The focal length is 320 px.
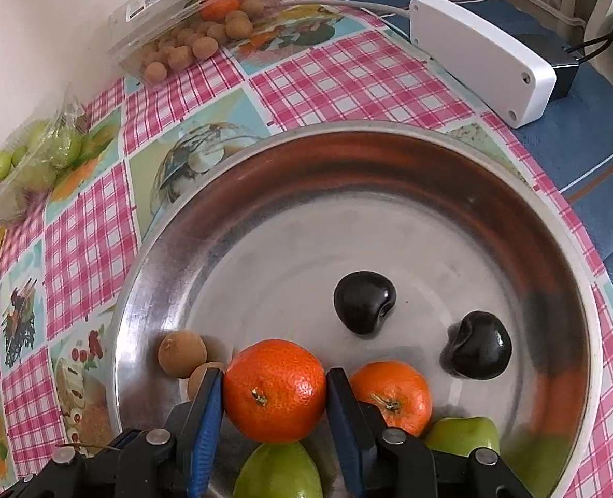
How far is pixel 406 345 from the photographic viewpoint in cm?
13.9

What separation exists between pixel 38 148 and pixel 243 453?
33.0 centimetres

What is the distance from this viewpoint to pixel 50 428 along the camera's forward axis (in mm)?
166

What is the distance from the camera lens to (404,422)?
101 millimetres

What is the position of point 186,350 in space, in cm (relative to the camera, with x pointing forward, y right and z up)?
(14.3, -5.9, -4.9)

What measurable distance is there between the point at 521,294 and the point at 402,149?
90 mm

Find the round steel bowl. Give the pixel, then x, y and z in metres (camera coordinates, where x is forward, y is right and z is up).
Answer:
(403,157), at (0.151, 0.049, 0.047)

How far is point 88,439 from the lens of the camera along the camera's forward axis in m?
0.156

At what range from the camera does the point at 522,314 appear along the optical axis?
0.407 feet

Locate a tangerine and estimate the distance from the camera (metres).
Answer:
(274, 392), 0.098 metres

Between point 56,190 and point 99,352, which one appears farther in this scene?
point 56,190

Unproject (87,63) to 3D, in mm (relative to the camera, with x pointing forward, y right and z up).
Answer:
(297, -276, 264)

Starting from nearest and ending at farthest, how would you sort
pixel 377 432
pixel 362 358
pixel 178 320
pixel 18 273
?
pixel 377 432 < pixel 362 358 < pixel 178 320 < pixel 18 273

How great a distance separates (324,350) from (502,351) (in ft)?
0.274

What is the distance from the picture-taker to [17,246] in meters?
0.259

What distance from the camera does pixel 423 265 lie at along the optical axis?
151 millimetres

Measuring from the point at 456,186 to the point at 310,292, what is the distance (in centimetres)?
9.2

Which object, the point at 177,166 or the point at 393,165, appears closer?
the point at 393,165

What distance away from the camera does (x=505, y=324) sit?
0.128 m
